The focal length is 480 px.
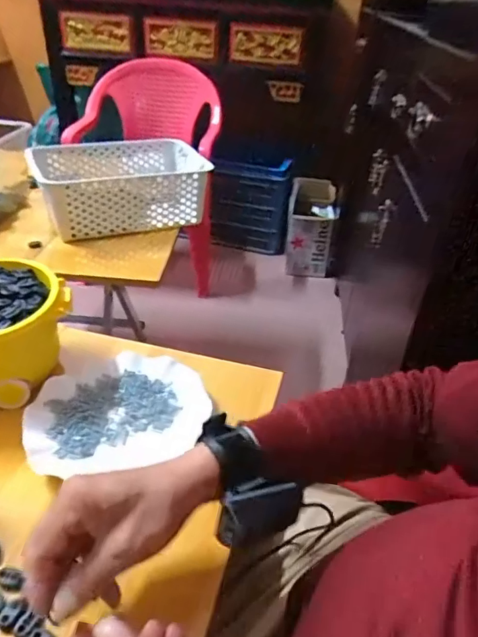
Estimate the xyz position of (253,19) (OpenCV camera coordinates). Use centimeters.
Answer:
(4.2, -87.7, 145.6)

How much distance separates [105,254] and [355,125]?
104.6 centimetres

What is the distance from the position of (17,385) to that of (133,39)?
144.2 centimetres

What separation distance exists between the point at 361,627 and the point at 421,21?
3.077 feet

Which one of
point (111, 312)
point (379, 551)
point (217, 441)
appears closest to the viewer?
point (217, 441)

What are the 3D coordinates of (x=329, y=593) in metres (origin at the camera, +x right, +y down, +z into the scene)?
(0.076, 0.231, 0.397)

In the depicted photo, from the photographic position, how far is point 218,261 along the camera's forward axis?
1.863 meters

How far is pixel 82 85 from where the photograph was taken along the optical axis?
5.655 feet

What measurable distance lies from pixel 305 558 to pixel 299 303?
130.9 centimetres

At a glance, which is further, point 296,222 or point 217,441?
point 296,222

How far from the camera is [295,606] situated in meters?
0.393

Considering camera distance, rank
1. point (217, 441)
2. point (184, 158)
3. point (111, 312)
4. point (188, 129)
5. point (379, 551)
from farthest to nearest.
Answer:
point (188, 129) → point (111, 312) → point (184, 158) → point (379, 551) → point (217, 441)

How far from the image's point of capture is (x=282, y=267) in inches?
76.22

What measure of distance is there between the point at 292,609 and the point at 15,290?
0.415 m

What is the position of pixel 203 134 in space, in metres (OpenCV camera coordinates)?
(-0.111, -0.575, 1.543)

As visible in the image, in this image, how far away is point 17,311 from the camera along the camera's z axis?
50.0 cm

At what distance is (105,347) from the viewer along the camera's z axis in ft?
2.080

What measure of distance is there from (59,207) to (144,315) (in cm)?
75.2

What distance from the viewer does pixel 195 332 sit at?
5.253 feet

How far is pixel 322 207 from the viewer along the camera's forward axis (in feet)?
5.812

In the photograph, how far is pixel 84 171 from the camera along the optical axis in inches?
38.91

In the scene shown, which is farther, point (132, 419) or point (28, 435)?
point (132, 419)

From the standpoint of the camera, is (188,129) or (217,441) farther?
(188,129)
